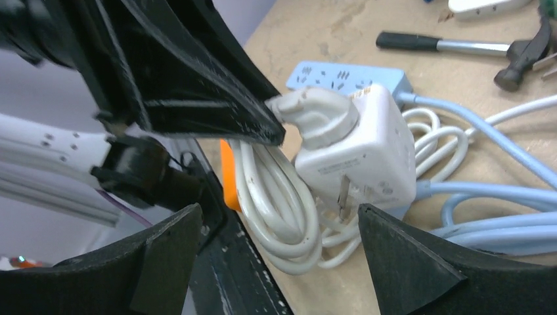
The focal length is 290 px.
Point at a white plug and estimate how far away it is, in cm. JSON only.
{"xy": [370, 154], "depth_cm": 14.8}
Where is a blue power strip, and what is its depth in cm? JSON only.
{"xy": [343, 78], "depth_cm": 30.8}
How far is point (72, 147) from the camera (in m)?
0.351
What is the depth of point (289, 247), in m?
0.141
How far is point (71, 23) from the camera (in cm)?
12.7
